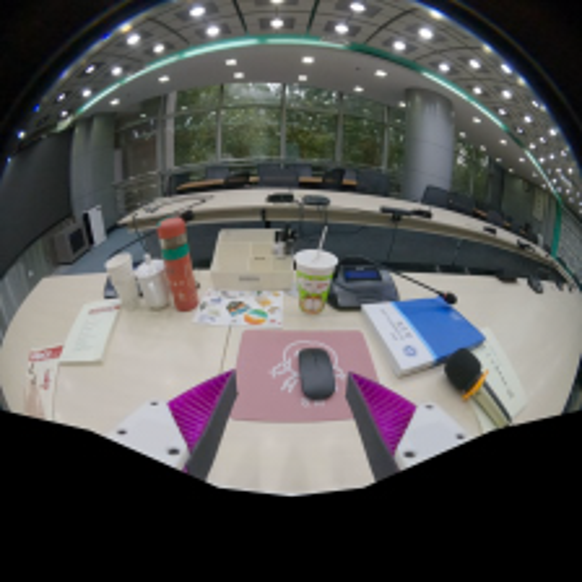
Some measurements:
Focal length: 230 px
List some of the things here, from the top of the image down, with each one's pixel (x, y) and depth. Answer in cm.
1. red thermos bottle: [172, 235]; 42.3 cm
2. beige box: [242, 258]; 62.0 cm
3. white paper cup: [118, 268]; 43.4 cm
4. white paper cup: [315, 271]; 45.3 cm
5. white ceramic mug: [151, 279]; 46.2 cm
6. sticker sheet: [216, 307]; 54.0 cm
7. blue and white book: [417, 333]; 43.8 cm
8. pink mouse pad: [266, 362]; 40.7 cm
9. black computer mouse: [318, 383]; 35.0 cm

